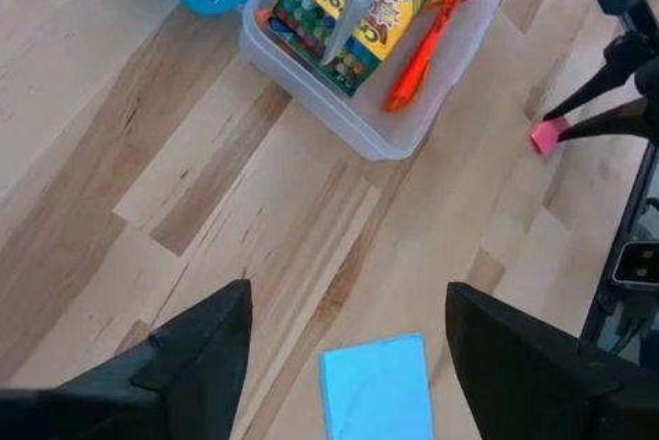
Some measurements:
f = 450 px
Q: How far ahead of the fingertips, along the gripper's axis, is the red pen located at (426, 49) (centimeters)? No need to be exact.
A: Roughly 25 cm.
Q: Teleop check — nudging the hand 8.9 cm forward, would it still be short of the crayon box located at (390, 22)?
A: yep
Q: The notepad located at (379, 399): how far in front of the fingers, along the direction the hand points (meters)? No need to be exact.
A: Around 0.14 m to go.
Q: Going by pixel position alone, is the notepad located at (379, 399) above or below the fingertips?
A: The notepad located at (379, 399) appears below the fingertips in the picture.
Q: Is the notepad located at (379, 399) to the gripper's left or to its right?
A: Confirmed: right.
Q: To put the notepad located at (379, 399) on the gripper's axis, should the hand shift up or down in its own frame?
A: Shift down.
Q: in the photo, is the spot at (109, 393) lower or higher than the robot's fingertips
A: The spot at (109, 393) is lower in the photo.
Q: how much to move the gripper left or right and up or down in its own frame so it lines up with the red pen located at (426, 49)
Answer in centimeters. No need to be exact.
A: It's 7 cm to the right and 7 cm up.
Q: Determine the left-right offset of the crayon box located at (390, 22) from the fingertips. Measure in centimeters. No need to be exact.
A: From here, 3 cm to the right.
